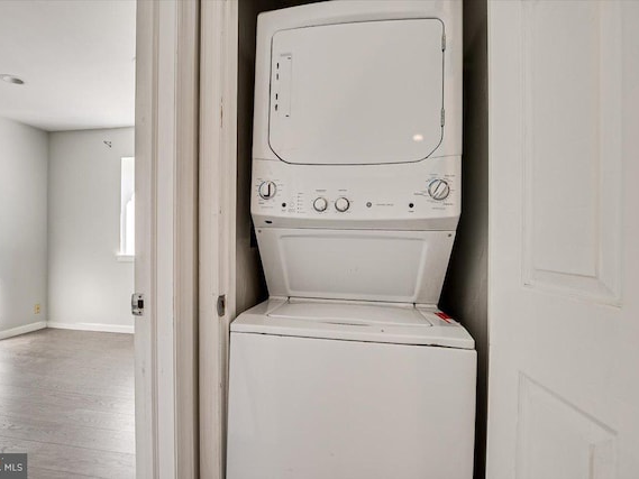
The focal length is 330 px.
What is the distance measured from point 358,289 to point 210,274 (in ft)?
1.75

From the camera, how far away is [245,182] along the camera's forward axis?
4.04 ft

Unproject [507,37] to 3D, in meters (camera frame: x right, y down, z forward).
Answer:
(0.42, -0.45, 0.76)

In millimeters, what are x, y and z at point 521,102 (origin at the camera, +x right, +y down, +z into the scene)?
(420, -285, 706)

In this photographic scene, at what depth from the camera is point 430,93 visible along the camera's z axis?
3.40 ft

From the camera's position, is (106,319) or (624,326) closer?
(624,326)

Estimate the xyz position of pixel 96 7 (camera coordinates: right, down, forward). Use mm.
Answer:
(-1356, -1409, 1967)

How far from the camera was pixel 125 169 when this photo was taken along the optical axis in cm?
400

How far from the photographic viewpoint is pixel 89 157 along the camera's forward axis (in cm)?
409

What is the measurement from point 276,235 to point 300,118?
399mm

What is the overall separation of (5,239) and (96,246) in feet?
2.91

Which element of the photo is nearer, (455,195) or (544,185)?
(544,185)

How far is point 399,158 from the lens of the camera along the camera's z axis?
3.43ft

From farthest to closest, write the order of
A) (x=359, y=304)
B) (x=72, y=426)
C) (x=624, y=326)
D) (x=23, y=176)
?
(x=23, y=176) → (x=72, y=426) → (x=359, y=304) → (x=624, y=326)

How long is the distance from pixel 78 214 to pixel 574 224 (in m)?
5.00

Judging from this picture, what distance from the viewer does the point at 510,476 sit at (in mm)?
722

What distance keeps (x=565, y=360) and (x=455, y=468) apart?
0.47m

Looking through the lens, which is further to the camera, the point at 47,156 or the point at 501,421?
the point at 47,156

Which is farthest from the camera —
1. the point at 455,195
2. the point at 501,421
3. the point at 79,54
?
the point at 79,54

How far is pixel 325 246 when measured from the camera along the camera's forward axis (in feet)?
3.81

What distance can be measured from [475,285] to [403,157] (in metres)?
0.47

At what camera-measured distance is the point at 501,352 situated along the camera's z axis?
0.77 meters

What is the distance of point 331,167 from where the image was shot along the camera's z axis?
42.5 inches
